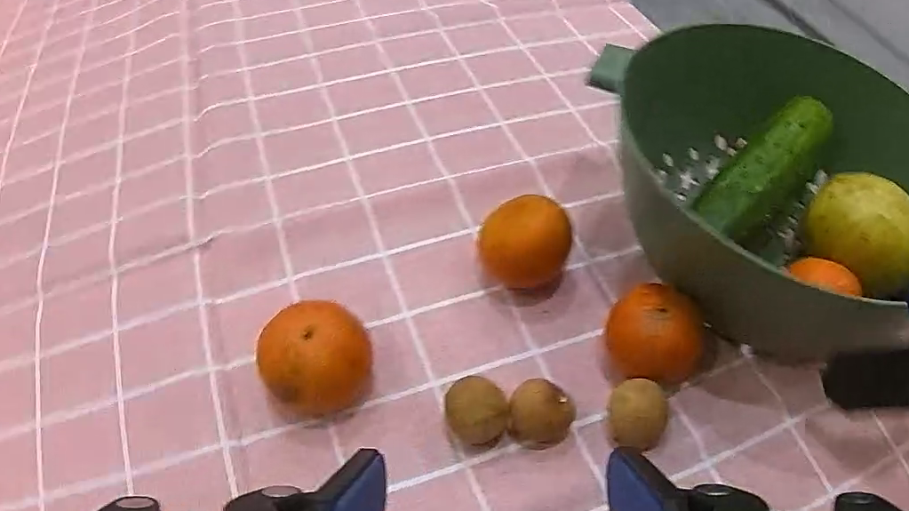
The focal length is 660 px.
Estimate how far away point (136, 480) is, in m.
0.241
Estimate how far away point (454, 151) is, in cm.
36.6
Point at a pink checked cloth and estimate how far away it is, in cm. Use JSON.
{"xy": [227, 98], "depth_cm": 39.1}
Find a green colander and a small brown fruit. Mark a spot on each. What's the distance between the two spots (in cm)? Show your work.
Green colander: at (697, 90), depth ≈ 34.4 cm
Small brown fruit: at (544, 411), depth ≈ 24.9 cm
Gap across the image ≈ 18.5 cm
Depth gap = 34.4 − 24.9 = 9.5 cm
Total distance = √(gap across the image² + depth gap²) = √(18.5² + 9.5²) = 20.8 cm
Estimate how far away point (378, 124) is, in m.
0.378
